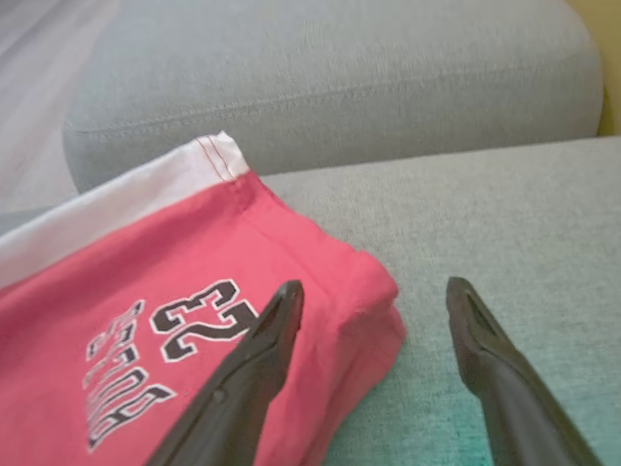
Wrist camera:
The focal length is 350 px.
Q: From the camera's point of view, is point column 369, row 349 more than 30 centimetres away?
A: No
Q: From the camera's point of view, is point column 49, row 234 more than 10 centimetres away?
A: Yes
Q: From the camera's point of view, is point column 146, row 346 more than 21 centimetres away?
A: No
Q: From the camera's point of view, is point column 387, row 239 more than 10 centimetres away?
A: Yes
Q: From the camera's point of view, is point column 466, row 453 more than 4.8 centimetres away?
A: Yes
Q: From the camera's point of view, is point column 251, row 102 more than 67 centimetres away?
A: No
